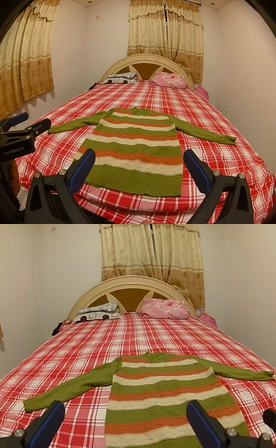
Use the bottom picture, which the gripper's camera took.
[INFO] nearer item, the spot at (185,293) vs the spot at (16,279): the spot at (16,279)
[INFO] nearer item, the plaid bed at (86,350) vs the spot at (172,302): the plaid bed at (86,350)
[INFO] nearer item, the spot at (57,353) vs the spot at (56,375): the spot at (56,375)
[INFO] nearer item, the spot at (9,373) vs the spot at (72,251): the spot at (9,373)
[INFO] distance between the plaid bed at (86,350) and the spot at (56,375): 27.8 centimetres
